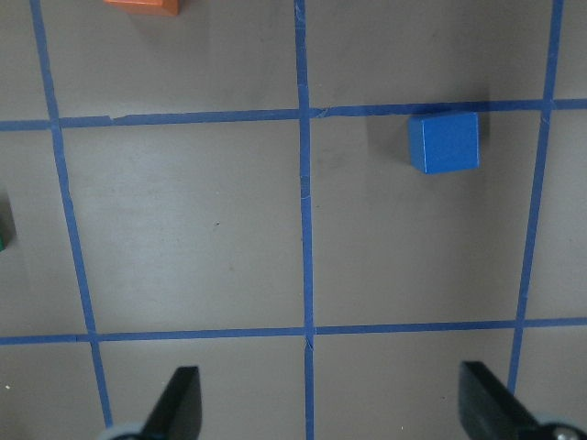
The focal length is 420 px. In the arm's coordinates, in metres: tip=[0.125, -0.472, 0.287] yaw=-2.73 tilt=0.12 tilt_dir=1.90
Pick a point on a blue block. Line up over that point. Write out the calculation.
Blue block: pixel (445, 141)
Going straight down, the gripper lands at: (310, 216)
Gap right in the picture ≈ 0.119 m
Gap up in the picture ≈ 0.077 m
Picture right, in the arm's axes = (cos(yaw), sin(yaw)) = (cos(-2.73), sin(-2.73)) = (-0.916, -0.400)
Picture up, in the arm's axes = (-sin(yaw), cos(yaw)) = (0.400, -0.916)
Move = gap right × picture right + gap up × picture up = 0.119 × (-0.916, -0.400) + 0.077 × (0.400, -0.916) = (-0.078, -0.118) m
New position = tip + move = (0.125, -0.472) + (-0.078, -0.118) = (0.047, -0.590) m
Length of the move = √((-0.078)² + (-0.118)²) = 0.141 m
Lined up already (within 0.02 m)? 0.141 ≥ 0.02, so no
